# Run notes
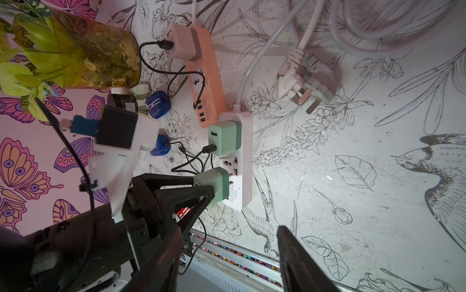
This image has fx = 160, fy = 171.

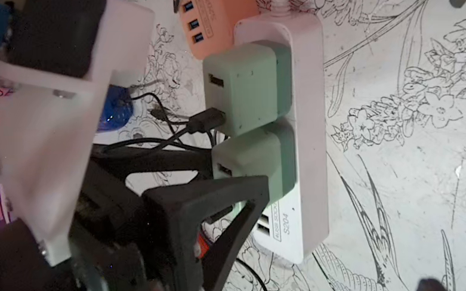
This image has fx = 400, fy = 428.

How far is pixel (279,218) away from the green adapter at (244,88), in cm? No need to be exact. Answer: That's roughly 11 centimeters.
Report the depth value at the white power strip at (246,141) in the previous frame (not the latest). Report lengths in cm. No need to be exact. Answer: The depth is 26 centimeters.
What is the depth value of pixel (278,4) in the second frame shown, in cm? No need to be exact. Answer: Pixel (278,4) in the second frame shown sits about 24 centimeters away.
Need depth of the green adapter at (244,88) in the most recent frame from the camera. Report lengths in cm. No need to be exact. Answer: The green adapter at (244,88) in the most recent frame sits about 21 centimeters away.
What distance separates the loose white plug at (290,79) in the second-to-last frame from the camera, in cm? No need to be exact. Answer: The camera is 19 centimeters from the loose white plug at (290,79) in the second-to-last frame.
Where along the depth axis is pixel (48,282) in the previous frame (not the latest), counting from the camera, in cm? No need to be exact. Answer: About 12 centimeters.
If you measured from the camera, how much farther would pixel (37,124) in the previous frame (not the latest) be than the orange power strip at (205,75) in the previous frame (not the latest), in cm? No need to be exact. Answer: My estimate is 28 centimeters.
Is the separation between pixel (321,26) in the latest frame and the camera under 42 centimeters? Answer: yes
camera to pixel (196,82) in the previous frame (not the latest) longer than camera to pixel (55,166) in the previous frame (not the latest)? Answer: no
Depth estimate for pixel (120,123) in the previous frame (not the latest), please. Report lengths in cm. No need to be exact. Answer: I'd say 14 centimeters.
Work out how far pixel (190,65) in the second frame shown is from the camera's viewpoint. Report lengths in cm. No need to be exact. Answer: About 36 centimeters.
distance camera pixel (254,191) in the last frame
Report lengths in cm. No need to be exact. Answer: I'd say 21 centimeters.
